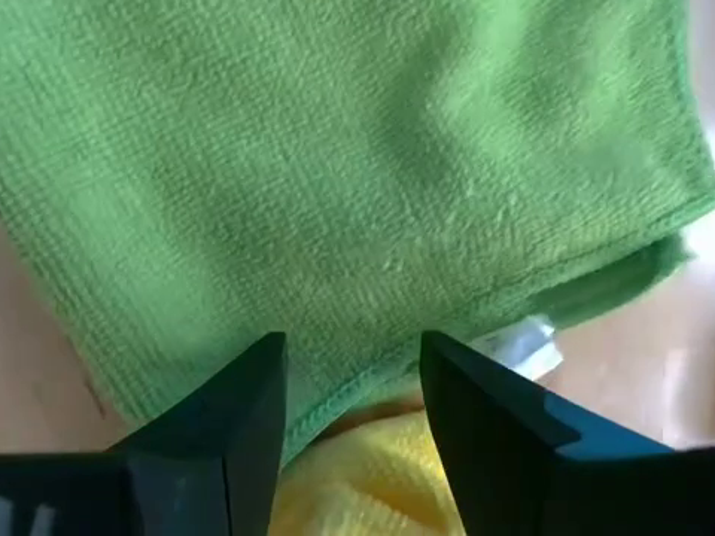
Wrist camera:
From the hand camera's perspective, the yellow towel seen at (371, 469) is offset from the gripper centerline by 3.0 cm down.
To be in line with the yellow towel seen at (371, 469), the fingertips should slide 0.3 cm right.
